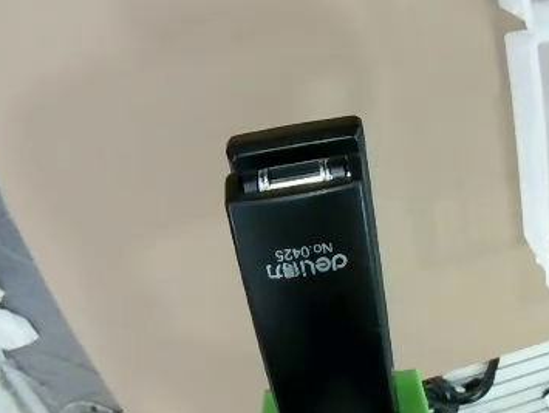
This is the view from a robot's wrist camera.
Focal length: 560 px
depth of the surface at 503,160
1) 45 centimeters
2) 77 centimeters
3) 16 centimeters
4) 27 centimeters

1)

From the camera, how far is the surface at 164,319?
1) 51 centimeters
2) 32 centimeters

1)

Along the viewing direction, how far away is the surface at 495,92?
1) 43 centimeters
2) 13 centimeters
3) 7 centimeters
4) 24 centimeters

1)

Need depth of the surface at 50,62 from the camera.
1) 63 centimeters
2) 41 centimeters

2)

